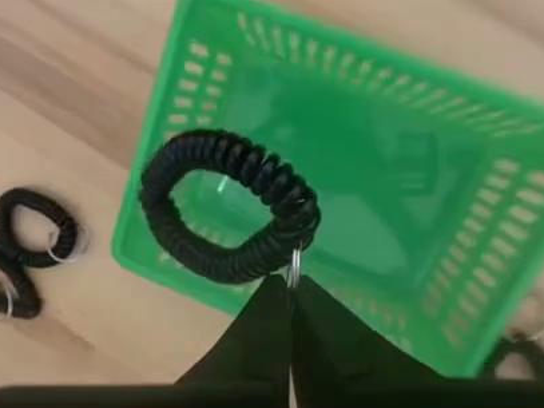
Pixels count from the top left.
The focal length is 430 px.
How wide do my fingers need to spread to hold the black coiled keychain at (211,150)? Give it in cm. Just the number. 4.4
